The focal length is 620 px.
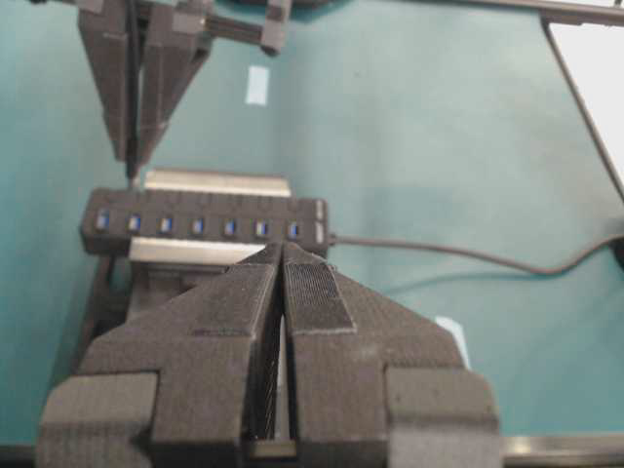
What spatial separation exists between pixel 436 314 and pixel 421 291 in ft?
0.07

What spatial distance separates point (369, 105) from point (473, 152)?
0.347 feet

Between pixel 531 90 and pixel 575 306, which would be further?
pixel 531 90

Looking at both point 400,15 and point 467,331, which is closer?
point 467,331

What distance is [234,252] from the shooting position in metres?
0.39

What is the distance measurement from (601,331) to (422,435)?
1.378 ft

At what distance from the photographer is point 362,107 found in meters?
0.58

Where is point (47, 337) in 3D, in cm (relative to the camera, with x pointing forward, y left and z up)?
(39.8, 16.4, -7.0)

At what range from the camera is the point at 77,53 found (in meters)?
0.60

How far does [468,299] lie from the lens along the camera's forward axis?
445 mm

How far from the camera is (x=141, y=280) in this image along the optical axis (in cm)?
39.5

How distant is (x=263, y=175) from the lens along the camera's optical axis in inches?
18.01

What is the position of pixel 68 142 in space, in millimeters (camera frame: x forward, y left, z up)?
(516, 194, 73)

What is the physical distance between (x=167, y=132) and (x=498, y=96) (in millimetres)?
321

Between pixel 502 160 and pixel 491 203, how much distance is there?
0.06 m

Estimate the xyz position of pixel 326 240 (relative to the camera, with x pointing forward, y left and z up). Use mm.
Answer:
(418, -17, -7)

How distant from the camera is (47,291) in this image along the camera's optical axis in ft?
1.38

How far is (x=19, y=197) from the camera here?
47.3cm

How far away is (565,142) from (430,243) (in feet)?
0.63

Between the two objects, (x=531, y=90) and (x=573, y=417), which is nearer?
(x=573, y=417)

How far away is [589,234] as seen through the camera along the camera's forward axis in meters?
0.50
